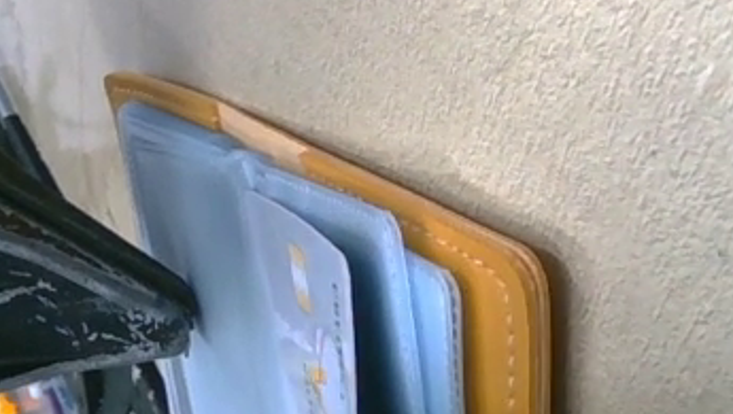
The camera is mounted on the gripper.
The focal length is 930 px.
Question: Which would the camera see as farther away: the surface at (277, 115) or the surface at (408, 13)? Answer in a sentence.
Answer: Between the surface at (277, 115) and the surface at (408, 13), the greater distance from the camera belongs to the surface at (277, 115).

Question: Which is more close to camera, the surface at (710, 228) or the surface at (498, 342)? Answer in a sentence.
Answer: Between the surface at (498, 342) and the surface at (710, 228), the nearer to the camera turns out to be the surface at (710, 228).

Question: The surface at (574, 88) and the surface at (75, 41): which is further from the camera? Answer in a sentence.
Answer: Of the surface at (574, 88) and the surface at (75, 41), the one sitting further away is the surface at (75, 41).

Question: How far is the surface at (202, 336) from where the picture was taken? Answer in a sentence.
Answer: Measured from the camera, the surface at (202, 336) is 20.9 centimetres away.

